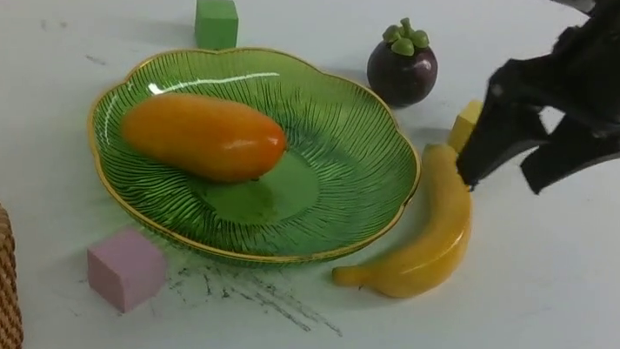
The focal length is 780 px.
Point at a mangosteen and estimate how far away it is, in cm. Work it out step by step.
Location: (401, 60)
Edge pixels: (378, 45), (431, 88)
Size in the image = sqrt((431 - 378)^2 + (88 - 45)^2) = 68 px
Actual size: about 6.1 cm
Distance from the camera = focal length * actual size / size in the image = 780 * 6.1 / 68 = 70.0 cm
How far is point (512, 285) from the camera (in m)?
0.599
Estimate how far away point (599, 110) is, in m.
0.489
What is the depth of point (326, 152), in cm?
65.4
